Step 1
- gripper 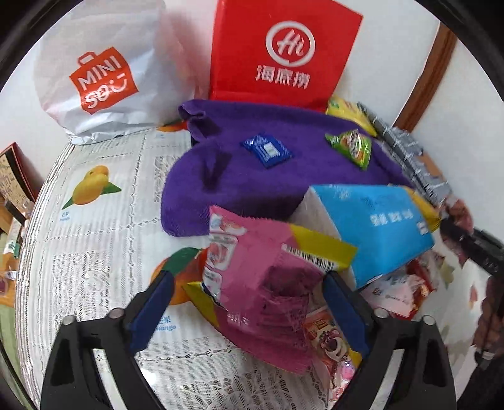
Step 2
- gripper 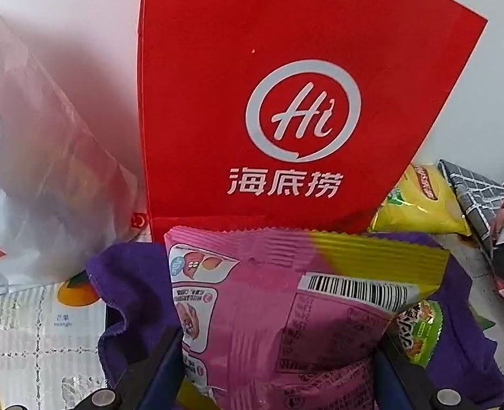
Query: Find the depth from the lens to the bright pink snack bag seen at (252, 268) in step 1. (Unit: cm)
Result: 9.8 centimetres
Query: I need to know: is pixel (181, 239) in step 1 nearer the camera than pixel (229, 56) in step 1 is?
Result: Yes
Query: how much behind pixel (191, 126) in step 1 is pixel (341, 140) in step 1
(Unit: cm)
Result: 7.6 centimetres
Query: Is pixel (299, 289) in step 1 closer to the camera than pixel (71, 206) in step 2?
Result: Yes
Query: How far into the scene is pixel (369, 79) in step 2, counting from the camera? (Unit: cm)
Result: 20.8 centimetres
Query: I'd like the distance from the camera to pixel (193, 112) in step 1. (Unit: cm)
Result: 22.6 centimetres
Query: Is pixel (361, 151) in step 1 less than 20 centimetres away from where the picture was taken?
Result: No
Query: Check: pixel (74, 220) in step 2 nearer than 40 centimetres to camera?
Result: Yes
